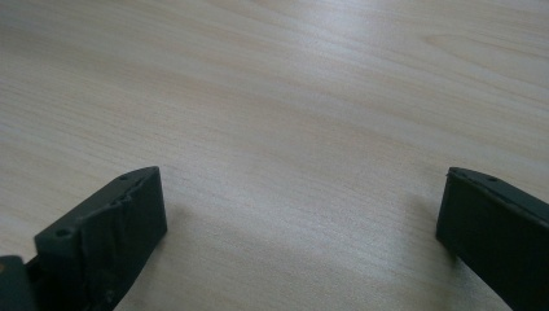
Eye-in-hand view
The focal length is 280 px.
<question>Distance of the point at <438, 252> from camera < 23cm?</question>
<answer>yes</answer>
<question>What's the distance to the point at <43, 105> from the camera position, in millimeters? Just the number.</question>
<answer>123</answer>
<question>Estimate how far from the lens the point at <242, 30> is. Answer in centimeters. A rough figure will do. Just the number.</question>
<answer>14</answer>
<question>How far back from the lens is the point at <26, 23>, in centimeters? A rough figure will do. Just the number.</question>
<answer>14</answer>
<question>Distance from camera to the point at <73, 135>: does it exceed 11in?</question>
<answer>no</answer>
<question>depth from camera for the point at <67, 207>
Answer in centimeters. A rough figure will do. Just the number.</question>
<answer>10</answer>
